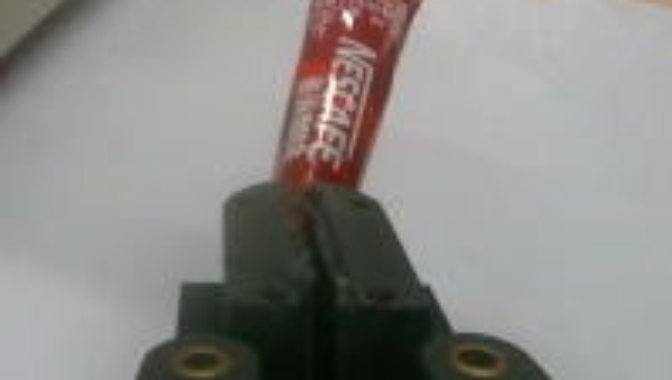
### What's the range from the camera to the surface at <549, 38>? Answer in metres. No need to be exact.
0.34 metres

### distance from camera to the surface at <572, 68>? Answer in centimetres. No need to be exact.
32 centimetres

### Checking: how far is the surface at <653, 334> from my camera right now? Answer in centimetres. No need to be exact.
23 centimetres

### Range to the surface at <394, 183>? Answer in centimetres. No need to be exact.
26 centimetres

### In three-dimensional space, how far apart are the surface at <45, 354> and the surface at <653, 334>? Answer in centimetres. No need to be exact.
17 centimetres

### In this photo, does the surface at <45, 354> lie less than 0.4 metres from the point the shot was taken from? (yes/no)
yes

